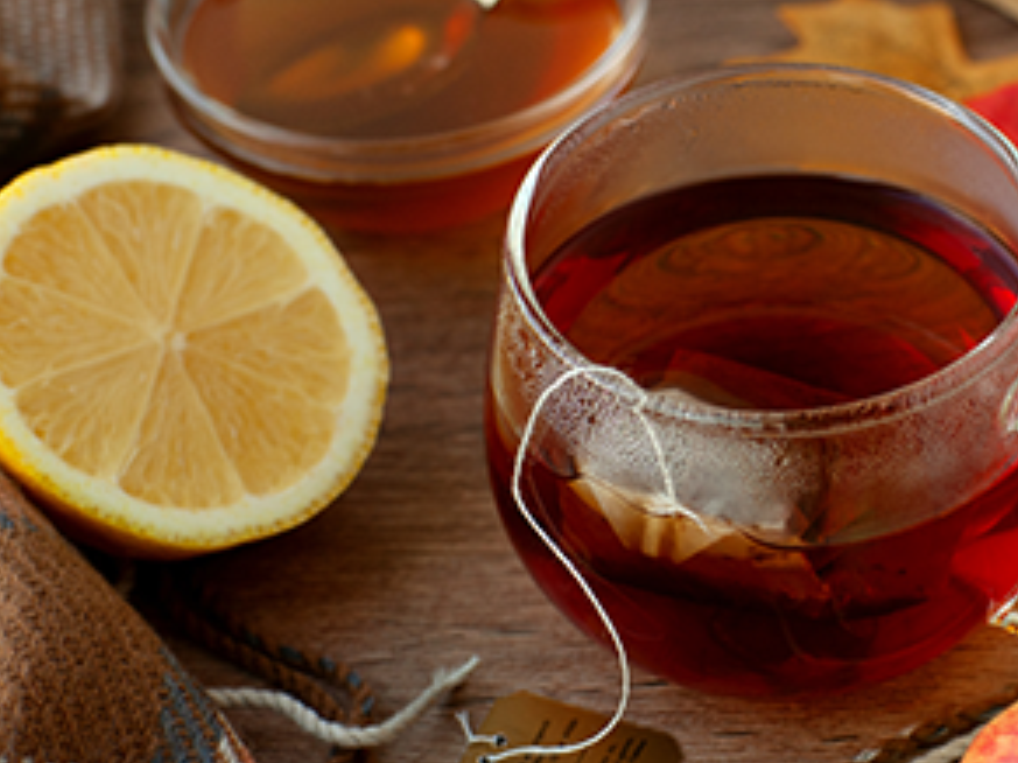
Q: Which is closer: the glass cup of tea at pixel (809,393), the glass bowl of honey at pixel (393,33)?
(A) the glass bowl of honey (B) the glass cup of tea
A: B
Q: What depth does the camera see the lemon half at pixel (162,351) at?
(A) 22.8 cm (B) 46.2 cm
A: B
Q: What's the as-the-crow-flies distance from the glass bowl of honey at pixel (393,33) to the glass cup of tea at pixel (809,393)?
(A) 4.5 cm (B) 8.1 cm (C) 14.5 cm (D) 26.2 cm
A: C
